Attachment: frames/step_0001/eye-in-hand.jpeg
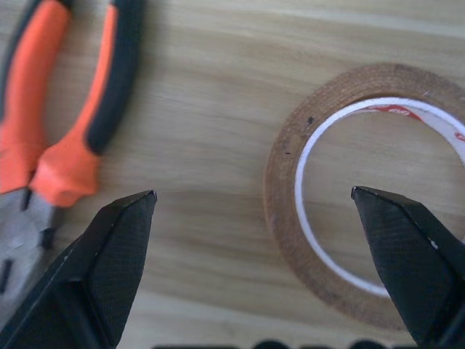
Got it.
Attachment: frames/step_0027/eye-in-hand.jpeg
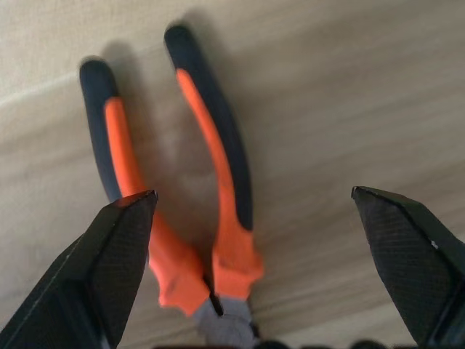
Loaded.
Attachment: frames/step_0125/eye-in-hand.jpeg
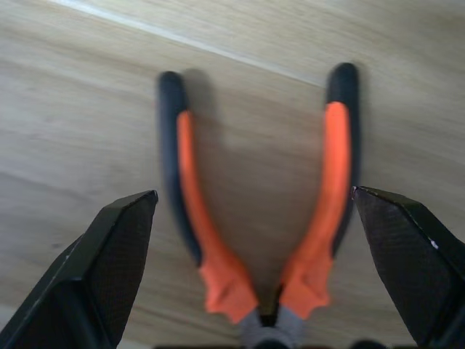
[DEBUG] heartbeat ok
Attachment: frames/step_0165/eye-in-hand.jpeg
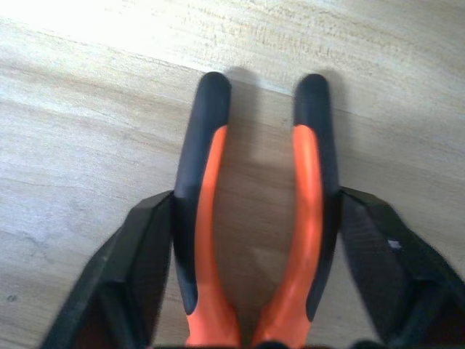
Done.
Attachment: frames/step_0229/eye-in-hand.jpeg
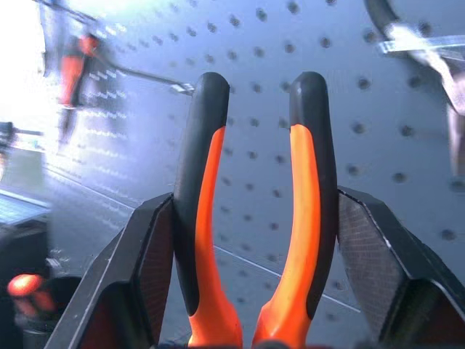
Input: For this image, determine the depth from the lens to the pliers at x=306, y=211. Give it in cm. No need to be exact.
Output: 9
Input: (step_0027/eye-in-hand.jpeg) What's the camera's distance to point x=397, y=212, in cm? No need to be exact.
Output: 8
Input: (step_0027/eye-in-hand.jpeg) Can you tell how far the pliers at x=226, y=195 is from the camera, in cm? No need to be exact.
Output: 11
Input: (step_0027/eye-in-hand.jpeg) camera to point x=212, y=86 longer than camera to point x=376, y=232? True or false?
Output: True
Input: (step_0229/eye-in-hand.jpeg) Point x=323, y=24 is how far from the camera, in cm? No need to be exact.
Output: 16
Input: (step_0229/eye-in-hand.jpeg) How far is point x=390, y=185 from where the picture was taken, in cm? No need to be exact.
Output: 15
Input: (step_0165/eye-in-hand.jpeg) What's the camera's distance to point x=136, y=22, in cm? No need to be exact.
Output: 11
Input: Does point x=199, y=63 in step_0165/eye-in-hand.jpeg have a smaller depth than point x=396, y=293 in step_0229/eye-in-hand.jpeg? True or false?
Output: False
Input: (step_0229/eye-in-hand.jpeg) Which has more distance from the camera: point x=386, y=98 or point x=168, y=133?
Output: point x=168, y=133
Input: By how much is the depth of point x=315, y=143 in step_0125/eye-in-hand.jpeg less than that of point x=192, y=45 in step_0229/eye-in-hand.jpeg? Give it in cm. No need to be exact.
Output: 9
